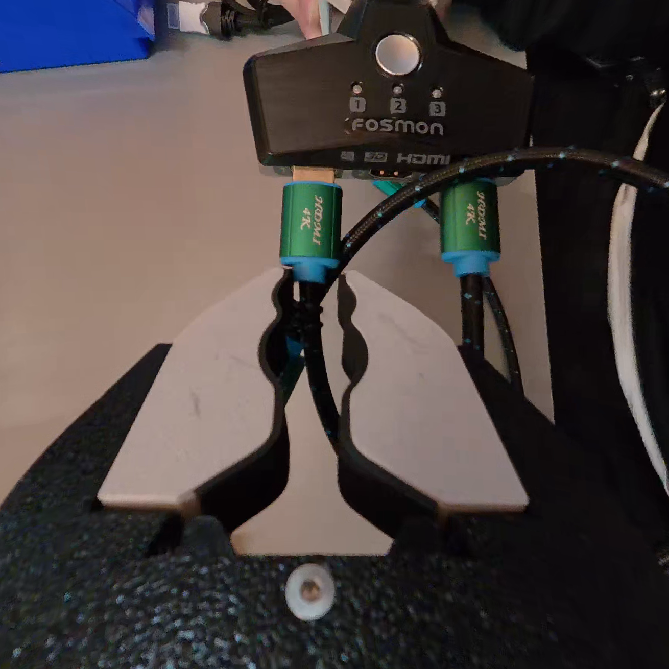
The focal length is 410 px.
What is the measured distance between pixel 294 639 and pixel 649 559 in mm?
49

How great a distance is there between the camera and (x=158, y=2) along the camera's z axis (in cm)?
29.6

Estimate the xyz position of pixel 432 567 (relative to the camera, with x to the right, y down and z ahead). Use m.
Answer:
(0.012, 0.029, 0.054)

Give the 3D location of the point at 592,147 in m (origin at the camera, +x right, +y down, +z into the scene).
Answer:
(0.208, -0.154, 0.337)

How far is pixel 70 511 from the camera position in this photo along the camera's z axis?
2.40 inches

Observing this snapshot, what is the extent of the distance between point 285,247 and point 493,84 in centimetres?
9.1

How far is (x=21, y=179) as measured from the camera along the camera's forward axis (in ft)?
1.003

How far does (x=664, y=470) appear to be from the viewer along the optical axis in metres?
0.328

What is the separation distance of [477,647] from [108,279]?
329mm

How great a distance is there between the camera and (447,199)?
5.50 inches

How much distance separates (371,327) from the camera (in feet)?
0.327

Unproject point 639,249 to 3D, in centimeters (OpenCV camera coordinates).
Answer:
(22.5, -6.5, 31.4)

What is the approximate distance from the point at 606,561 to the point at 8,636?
7.6 centimetres

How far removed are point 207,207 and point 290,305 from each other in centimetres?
21.0

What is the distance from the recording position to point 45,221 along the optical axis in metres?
0.306

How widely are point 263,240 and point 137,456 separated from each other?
0.813ft

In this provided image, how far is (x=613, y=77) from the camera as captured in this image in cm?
34.0

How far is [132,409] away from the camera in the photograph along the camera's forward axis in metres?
0.076
